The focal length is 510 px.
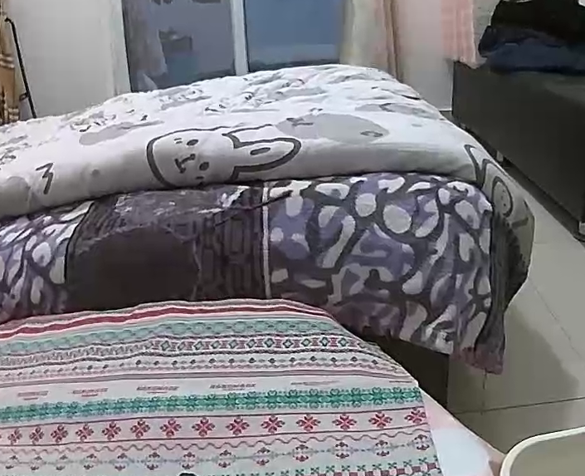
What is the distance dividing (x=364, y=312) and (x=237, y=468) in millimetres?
282

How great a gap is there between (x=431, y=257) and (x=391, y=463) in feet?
0.91

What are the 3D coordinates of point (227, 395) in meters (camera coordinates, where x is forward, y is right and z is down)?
(0.416, -0.058, 0.129)

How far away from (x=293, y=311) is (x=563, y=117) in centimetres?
103.4

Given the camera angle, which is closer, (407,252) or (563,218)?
(407,252)

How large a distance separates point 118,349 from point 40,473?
165mm

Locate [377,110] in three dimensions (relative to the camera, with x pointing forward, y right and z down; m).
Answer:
(0.920, 0.148, -0.239)

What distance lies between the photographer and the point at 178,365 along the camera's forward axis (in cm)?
46.9

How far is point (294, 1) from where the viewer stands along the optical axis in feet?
8.14

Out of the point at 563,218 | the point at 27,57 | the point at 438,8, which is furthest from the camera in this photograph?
the point at 27,57

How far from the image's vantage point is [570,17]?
1622 millimetres

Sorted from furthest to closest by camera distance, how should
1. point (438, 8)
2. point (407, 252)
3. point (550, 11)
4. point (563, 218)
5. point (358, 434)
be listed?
1. point (438, 8)
2. point (550, 11)
3. point (563, 218)
4. point (407, 252)
5. point (358, 434)

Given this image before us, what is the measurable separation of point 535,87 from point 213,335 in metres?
1.30

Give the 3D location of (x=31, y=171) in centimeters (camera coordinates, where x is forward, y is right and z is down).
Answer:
(74.2, -42.2, -12.3)

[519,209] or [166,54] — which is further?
[166,54]

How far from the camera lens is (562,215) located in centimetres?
138.8

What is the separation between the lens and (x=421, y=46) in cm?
238.6

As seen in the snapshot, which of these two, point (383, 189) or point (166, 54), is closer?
point (383, 189)

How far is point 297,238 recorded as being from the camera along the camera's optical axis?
23.39 inches

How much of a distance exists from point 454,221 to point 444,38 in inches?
79.38

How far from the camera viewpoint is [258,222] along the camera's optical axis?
608mm

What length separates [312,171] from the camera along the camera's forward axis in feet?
2.16

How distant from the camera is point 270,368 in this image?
0.46 meters
